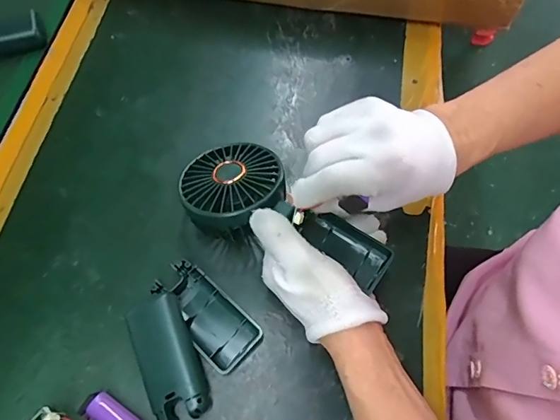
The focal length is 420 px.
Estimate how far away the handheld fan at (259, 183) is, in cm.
33.7
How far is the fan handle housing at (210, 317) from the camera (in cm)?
34.0
